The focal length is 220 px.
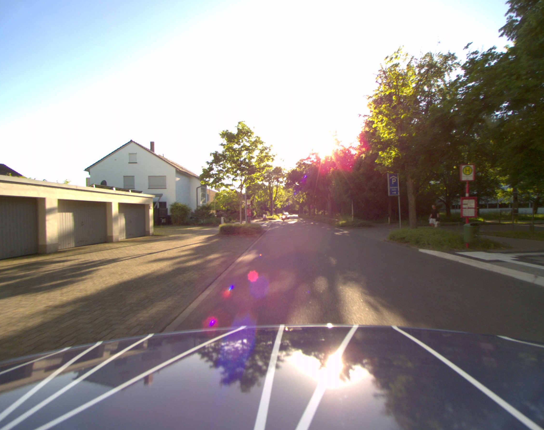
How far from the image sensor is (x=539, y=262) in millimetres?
6016

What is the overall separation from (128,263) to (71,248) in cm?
368

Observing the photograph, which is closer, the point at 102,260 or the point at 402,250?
the point at 102,260

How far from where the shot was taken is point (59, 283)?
5.41 m

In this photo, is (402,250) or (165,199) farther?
(165,199)

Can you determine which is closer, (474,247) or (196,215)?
(474,247)

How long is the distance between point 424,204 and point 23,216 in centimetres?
3929

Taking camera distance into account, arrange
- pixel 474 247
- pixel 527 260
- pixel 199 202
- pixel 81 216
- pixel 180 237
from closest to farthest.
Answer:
1. pixel 527 260
2. pixel 474 247
3. pixel 81 216
4. pixel 180 237
5. pixel 199 202

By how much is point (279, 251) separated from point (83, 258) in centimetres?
714

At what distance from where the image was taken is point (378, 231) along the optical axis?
17.3 metres

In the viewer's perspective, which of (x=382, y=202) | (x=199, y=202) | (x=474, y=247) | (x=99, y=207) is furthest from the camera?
(x=199, y=202)

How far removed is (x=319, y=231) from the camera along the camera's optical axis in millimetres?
19613

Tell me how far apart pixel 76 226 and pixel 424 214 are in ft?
125

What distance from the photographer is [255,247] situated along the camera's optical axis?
10.9m

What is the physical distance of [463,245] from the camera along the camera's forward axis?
813 centimetres

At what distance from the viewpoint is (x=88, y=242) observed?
980 cm

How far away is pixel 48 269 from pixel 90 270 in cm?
128

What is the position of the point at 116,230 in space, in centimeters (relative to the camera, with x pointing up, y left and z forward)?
(-75, 749, 1099)

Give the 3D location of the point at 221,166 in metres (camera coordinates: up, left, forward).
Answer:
(3.66, 3.76, 16.78)

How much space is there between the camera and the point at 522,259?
6361mm

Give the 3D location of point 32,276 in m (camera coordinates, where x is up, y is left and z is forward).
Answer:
(-1.58, 6.12, 5.94)

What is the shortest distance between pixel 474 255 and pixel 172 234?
16.6 meters

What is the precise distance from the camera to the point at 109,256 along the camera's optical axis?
27.4 ft
